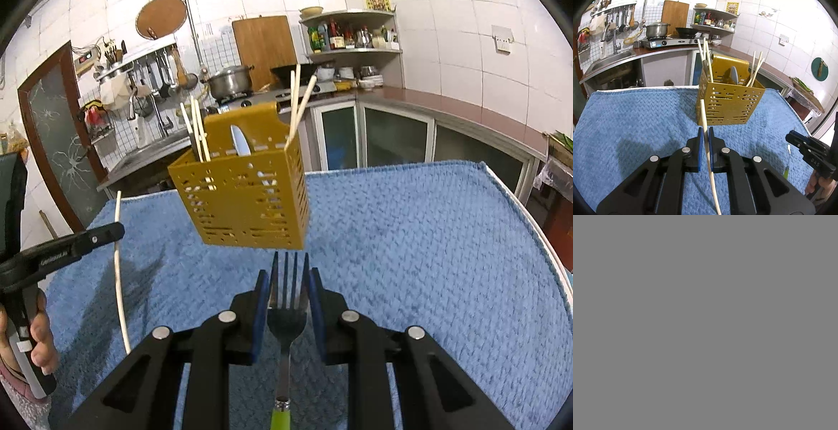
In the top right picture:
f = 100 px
[request] Please estimate how far the spoon seen at <734, 74> lies from the gold perforated utensil caddy seen at <728, 106>. In cm, please. Answer in JSON.
[reply] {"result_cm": 7.9}
[request] what is distance between pixel <789, 127> and pixel <649, 144>
In cm, please. Answer in JSON.
[reply] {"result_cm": 50.2}
[request] Need depth of pixel <784, 129> from the camera. In cm, please. Answer in JSON.
[reply] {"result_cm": 30.8}
[request] depth from camera for the gold perforated utensil caddy seen at <728, 106>
In cm, please. Answer in JSON.
[reply] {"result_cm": 23.5}
[request] Which one is farther, camera-wise: the spoon seen at <734, 74> or pixel <718, 161>? Answer in JSON.
[reply] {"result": "spoon seen at <734, 74>"}
[request] Of pixel <652, 46> and pixel <649, 144>, which has the smaller depth? Answer in JSON.
[reply] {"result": "pixel <649, 144>"}
[request] Of pixel <789, 127> and pixel <766, 92>, which has the smaller depth? Answer in JSON.
[reply] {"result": "pixel <789, 127>"}
[request] From the camera, how far is pixel <672, 136> in cm? Answer in JSON.
[reply] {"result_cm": 22.7}
